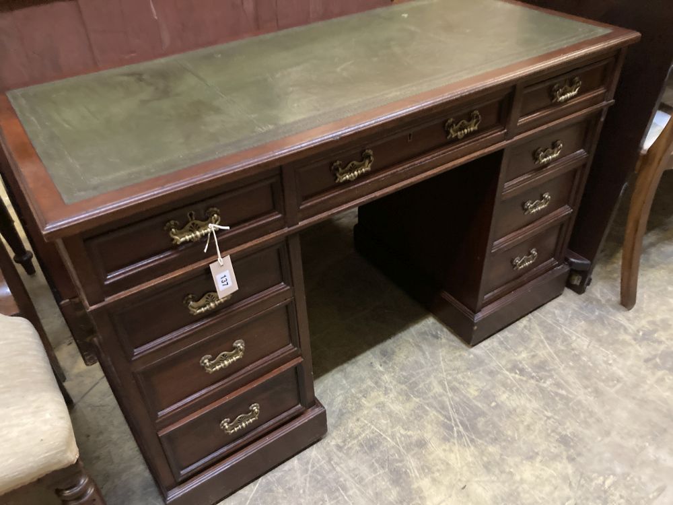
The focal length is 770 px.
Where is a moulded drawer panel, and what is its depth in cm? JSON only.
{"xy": [392, 153], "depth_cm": 144.4}
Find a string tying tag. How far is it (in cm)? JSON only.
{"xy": [215, 239], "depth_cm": 129.4}
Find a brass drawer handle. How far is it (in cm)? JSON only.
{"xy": [192, 227], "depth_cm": 126.4}
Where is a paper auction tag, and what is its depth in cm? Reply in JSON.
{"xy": [224, 277], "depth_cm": 134.4}
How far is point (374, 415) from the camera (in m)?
1.812
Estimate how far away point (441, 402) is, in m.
1.839
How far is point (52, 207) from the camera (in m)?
1.150
